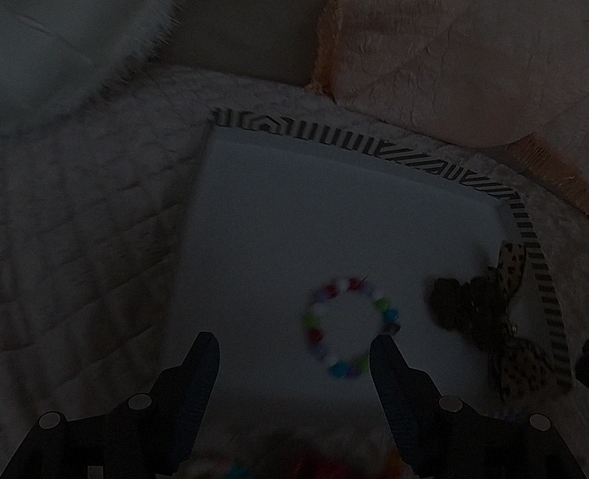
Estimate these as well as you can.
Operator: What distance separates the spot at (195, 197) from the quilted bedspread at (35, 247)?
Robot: 13.1 cm
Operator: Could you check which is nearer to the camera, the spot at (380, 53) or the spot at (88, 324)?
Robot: the spot at (88, 324)
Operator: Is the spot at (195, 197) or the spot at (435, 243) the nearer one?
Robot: the spot at (195, 197)
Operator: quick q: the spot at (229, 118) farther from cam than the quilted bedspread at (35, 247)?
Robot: yes
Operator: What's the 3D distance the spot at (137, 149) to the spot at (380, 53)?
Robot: 27.5 cm
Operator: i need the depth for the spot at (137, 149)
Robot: 25.4 cm
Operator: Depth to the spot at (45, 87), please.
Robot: 20.3 cm
